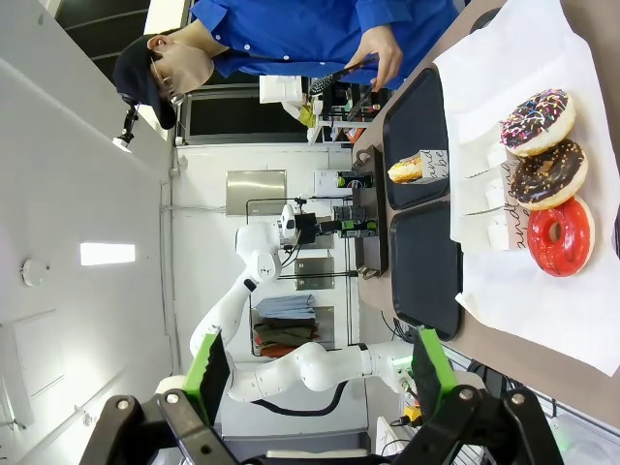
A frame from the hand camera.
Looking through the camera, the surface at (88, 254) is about 244.0 centimeters away.
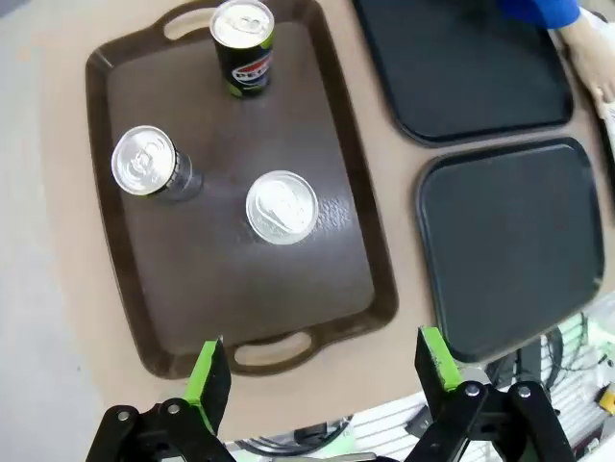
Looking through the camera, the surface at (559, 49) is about 41.0 centimeters away.
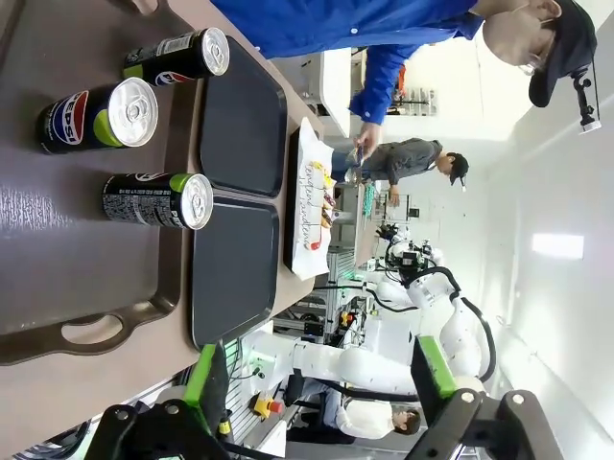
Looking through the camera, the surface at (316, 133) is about 99.7 centimeters away.
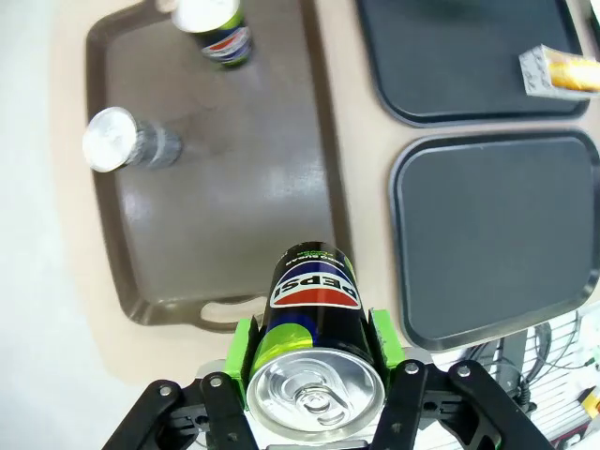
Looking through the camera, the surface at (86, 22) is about 31.6 centimeters away.
